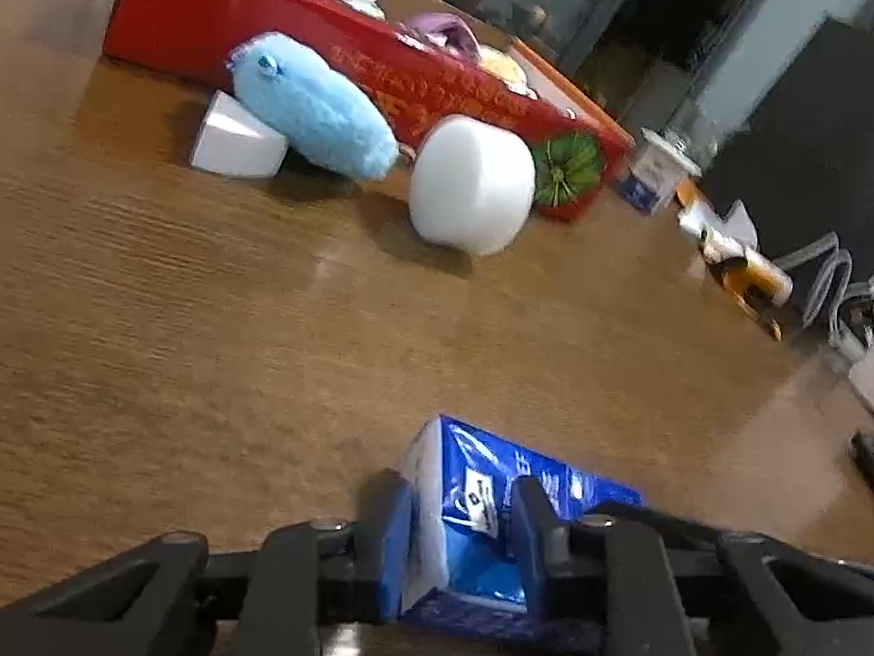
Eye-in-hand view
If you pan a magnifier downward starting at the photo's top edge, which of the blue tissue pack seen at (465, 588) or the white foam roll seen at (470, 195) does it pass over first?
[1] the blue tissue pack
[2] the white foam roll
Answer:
2
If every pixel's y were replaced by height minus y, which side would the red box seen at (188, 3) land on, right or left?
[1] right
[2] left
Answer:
2
